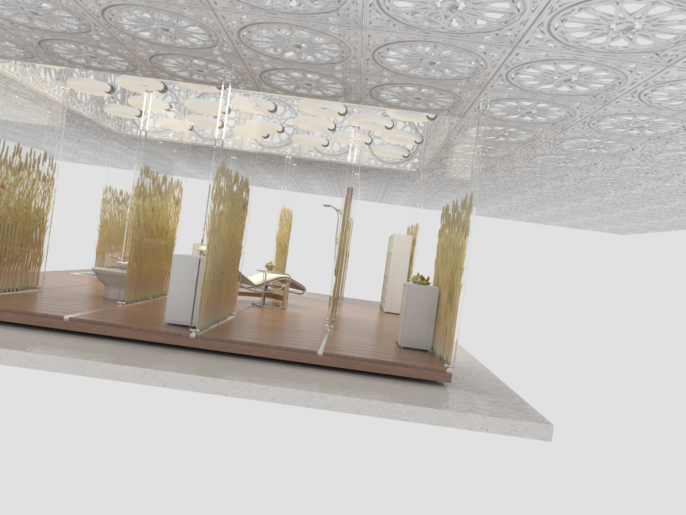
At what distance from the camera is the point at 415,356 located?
6.22m

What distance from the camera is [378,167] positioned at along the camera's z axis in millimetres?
12090

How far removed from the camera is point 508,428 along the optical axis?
4.72 metres

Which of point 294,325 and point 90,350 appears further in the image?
point 294,325

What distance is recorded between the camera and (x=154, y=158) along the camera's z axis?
746 centimetres

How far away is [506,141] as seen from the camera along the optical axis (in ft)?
26.8

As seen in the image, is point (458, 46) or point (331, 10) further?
point (458, 46)

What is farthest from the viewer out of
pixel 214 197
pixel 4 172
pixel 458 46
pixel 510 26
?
pixel 4 172

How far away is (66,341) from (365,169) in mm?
8066

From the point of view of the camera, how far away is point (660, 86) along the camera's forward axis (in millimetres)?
5257

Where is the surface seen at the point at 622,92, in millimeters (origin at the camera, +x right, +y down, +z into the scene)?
(2596, -1533, 5515)

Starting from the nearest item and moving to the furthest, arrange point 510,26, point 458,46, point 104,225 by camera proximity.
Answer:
point 510,26, point 458,46, point 104,225

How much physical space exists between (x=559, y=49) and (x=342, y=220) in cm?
383

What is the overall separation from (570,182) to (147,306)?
25.0 ft

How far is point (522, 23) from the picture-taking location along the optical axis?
4.33m

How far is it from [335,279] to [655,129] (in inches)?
161

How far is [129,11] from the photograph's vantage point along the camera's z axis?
5.14 m

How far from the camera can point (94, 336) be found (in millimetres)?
5820

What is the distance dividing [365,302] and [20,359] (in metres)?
8.54

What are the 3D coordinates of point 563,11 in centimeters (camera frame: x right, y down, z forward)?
(150, -167, 404)

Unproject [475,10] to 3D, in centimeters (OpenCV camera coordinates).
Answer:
(94, -175, 422)

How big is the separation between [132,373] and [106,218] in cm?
817

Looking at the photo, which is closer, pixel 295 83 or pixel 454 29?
pixel 454 29
